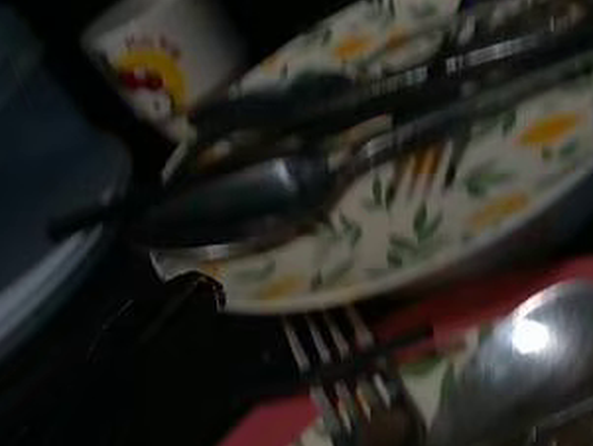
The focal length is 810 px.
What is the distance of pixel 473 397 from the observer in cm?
19.6

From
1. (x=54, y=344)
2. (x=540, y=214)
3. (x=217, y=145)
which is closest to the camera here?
(x=540, y=214)

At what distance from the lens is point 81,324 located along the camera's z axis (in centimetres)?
40.3

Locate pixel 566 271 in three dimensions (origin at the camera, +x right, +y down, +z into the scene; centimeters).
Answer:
(7.1, 1.3, 20.7)

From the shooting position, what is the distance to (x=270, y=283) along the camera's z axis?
22.2 cm

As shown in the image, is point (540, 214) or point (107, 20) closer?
point (540, 214)

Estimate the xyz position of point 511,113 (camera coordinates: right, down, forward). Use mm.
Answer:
(63, -32, 228)

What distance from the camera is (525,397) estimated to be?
0.608ft

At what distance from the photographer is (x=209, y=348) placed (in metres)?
0.106

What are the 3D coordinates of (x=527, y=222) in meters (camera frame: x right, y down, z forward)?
(0.055, 0.000, 0.188)

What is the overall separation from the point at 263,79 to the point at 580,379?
198mm

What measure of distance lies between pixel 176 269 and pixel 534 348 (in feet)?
0.354

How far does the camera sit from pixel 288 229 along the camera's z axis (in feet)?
0.776

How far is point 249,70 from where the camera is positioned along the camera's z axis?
476mm

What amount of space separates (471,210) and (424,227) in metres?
0.014

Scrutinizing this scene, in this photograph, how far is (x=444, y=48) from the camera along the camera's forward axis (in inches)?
10.26

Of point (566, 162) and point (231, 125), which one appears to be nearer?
point (566, 162)

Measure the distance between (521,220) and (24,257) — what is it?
314 mm

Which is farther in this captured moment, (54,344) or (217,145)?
(54,344)

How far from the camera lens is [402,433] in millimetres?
201

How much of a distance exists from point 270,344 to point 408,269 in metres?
0.067

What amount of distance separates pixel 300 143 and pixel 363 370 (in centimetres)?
7.8

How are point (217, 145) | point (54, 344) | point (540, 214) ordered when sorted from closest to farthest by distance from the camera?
point (540, 214), point (217, 145), point (54, 344)
